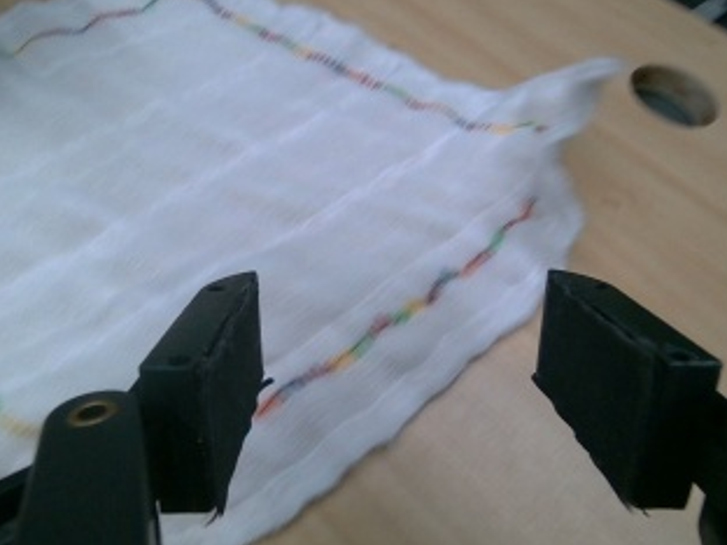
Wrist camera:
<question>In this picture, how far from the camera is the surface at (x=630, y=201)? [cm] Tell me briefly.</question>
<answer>Roughly 23.6 cm.</answer>
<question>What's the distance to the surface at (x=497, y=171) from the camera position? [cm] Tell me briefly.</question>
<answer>Somewhere near 23.4 cm.</answer>
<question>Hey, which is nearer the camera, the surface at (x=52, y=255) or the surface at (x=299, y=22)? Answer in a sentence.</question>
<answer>The surface at (x=52, y=255) is in front.</answer>
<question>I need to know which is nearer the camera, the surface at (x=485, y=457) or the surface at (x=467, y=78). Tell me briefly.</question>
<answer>The surface at (x=485, y=457), by the look of it.</answer>
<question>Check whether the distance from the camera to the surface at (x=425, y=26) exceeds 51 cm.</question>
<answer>No</answer>
